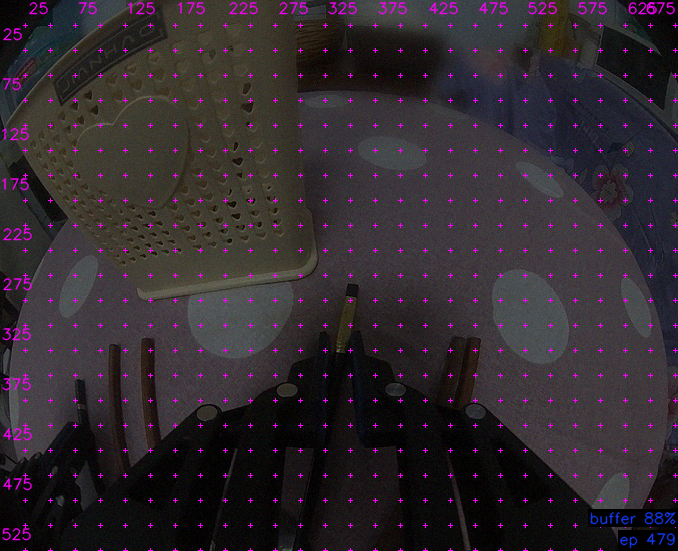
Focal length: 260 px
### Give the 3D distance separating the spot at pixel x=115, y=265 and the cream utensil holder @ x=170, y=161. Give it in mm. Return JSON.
{"estimate_mm": 91}

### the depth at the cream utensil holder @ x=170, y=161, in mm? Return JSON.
{"estimate_mm": 75}

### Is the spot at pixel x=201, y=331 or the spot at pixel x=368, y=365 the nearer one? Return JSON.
{"estimate": "spot at pixel x=368, y=365"}

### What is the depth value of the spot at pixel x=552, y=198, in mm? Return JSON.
{"estimate_mm": 203}

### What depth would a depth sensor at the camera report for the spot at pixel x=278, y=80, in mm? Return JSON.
{"estimate_mm": 63}

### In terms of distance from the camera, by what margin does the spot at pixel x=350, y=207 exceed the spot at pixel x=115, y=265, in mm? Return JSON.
{"estimate_mm": 72}

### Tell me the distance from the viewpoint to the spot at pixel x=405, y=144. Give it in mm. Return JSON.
{"estimate_mm": 245}

